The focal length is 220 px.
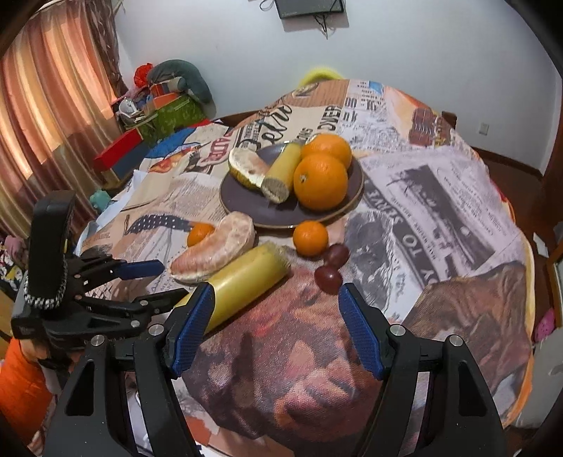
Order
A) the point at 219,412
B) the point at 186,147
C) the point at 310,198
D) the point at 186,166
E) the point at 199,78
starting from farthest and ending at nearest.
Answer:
1. the point at 199,78
2. the point at 186,147
3. the point at 186,166
4. the point at 310,198
5. the point at 219,412

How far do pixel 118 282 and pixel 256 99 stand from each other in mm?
1601

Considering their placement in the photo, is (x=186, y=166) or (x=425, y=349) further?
(x=186, y=166)

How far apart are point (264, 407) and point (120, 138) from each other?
1.277 metres

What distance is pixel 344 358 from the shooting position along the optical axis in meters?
0.131

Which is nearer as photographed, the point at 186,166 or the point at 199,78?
the point at 186,166

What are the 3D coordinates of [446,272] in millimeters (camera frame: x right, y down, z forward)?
(169, 39, 163)

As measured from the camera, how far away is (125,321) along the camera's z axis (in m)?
0.115

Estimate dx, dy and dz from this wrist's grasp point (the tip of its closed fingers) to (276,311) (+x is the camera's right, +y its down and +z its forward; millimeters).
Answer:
(0, 28, 43)

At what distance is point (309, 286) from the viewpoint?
186 mm

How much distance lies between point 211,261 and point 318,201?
0.122 m

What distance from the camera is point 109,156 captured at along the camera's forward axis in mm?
811

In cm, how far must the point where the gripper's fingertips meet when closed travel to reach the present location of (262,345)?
5.5

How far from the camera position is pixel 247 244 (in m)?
0.210

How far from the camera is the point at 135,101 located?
4.306 feet

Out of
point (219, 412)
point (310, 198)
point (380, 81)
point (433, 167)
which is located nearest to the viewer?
point (219, 412)

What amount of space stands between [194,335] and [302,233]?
0.451 feet

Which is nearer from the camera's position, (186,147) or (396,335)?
(396,335)

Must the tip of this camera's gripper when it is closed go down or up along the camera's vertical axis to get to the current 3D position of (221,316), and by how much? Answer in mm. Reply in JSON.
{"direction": "down", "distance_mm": 30}

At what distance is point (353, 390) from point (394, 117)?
54.1cm

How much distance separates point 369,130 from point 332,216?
0.964 ft

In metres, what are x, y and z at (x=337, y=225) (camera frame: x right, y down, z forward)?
(0.066, -0.008, 0.224)

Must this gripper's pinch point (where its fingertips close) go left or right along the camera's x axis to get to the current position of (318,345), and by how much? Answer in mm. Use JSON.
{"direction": "right", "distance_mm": 31}

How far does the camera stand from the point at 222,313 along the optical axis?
16.2cm

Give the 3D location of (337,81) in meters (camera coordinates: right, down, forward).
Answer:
(0.196, -0.474, 0.537)

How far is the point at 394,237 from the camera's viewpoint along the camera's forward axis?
0.640 feet

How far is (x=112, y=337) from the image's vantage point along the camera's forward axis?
0.346 ft
